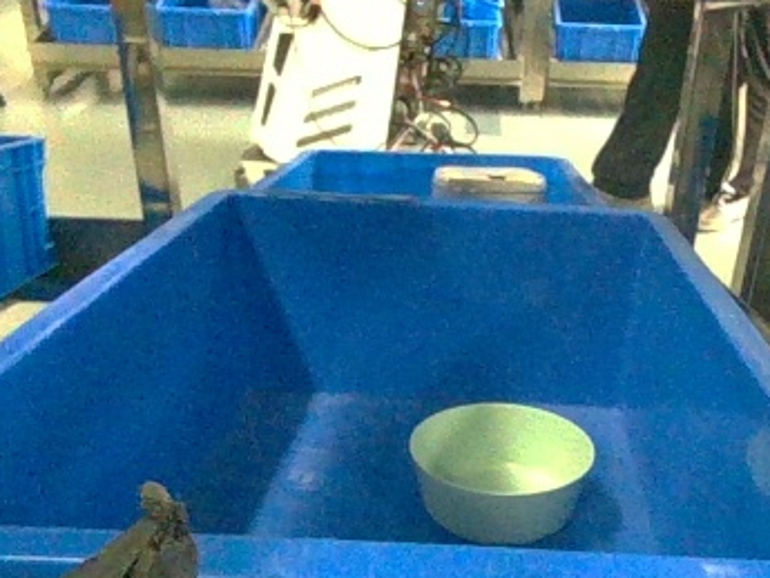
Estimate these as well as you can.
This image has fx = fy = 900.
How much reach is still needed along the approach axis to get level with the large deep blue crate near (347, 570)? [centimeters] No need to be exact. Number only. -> 11
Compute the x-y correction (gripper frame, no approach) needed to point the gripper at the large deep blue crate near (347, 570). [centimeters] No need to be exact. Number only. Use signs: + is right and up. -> -5, -11
